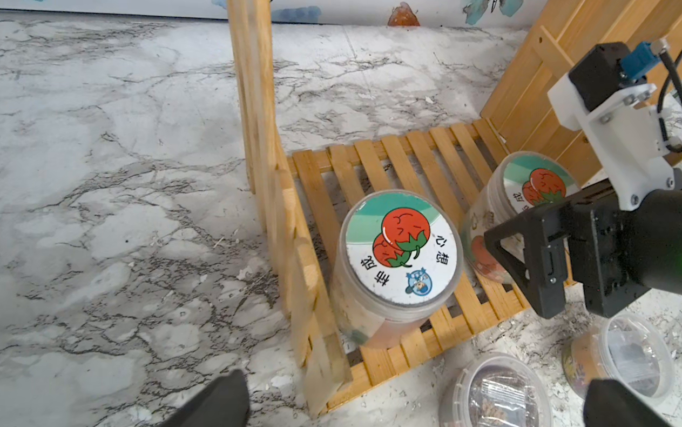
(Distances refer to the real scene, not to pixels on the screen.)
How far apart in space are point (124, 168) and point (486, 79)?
0.443 metres

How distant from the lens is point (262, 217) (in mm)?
337

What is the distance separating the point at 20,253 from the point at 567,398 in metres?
0.448

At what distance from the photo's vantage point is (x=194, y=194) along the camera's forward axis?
1.164 feet

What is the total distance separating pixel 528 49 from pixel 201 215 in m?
0.355

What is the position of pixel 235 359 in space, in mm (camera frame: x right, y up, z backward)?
(-73, -99, -296)

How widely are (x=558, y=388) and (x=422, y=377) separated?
0.423 ft

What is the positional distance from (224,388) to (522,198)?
9.42 inches

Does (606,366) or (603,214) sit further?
(606,366)

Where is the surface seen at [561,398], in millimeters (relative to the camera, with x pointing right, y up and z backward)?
(198, -155, -301)

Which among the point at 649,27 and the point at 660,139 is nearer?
the point at 660,139

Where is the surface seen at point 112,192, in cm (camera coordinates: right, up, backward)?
(-18.4, 1.9, -34.8)

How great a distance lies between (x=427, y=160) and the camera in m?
0.387

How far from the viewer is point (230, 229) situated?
1.125ft

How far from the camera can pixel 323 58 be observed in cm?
46.7

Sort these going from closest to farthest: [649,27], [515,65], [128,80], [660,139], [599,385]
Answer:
[599,385], [660,139], [649,27], [515,65], [128,80]

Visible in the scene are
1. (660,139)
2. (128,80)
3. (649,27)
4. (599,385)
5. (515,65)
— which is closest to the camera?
(599,385)

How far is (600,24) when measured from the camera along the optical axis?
0.868ft

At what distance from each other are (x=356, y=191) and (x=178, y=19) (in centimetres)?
31.4

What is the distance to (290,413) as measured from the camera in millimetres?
282

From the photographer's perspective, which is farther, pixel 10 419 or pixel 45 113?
pixel 45 113

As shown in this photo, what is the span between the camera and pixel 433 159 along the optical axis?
38.7cm

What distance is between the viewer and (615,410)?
7.4 centimetres
